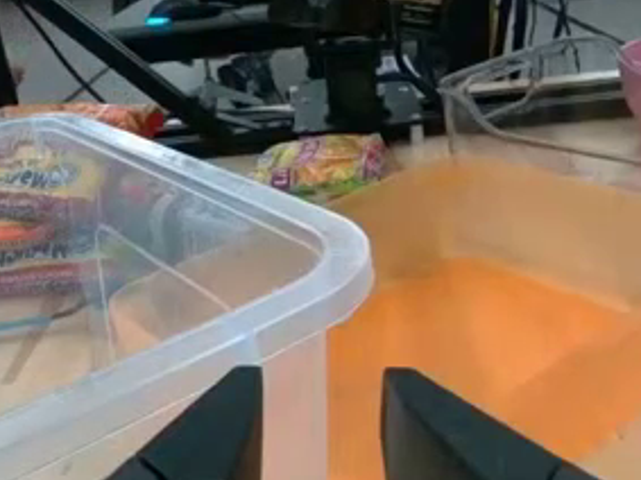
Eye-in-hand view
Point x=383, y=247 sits 46.5 centimeters from the camera.
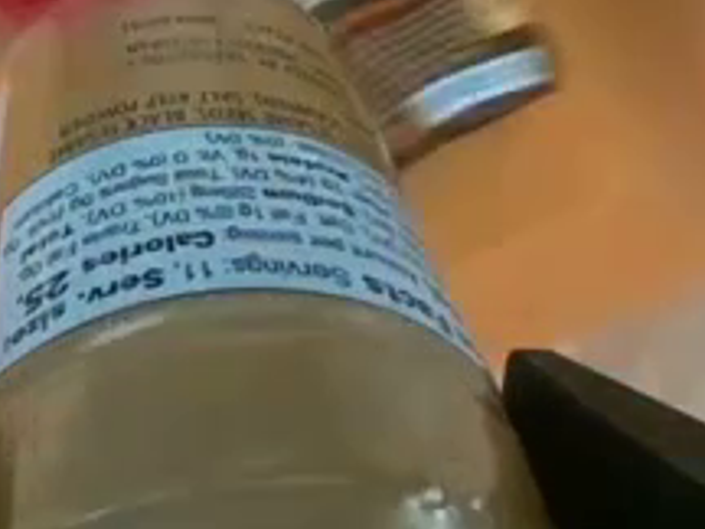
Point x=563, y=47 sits 31.3 centimeters from the camera.
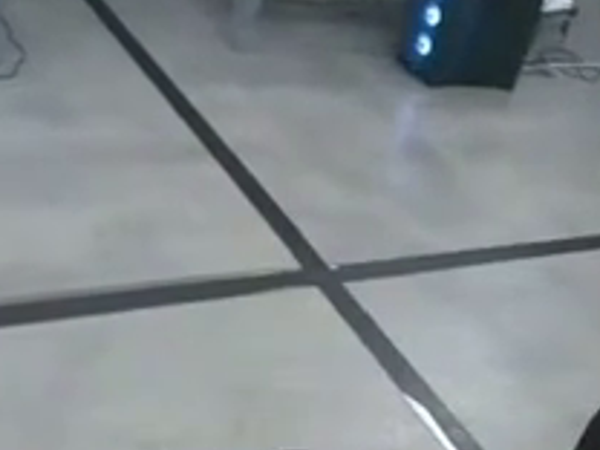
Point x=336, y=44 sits 399.1 centimeters from the camera.
